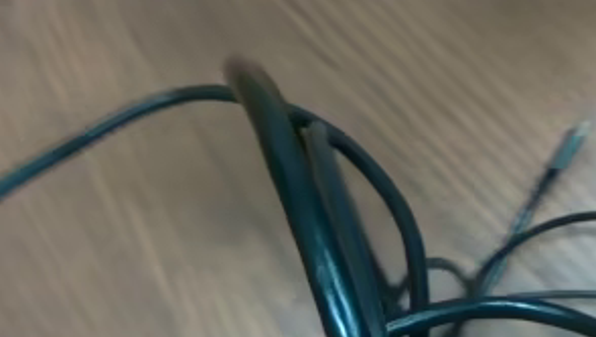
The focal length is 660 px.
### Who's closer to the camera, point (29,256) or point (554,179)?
point (554,179)

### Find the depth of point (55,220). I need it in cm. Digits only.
46

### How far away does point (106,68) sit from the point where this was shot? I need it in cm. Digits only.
50

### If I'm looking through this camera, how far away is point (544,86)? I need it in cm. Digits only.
37

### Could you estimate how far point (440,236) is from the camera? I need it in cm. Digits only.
36

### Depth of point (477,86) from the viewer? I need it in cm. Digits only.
39

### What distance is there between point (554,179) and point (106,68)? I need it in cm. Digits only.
32

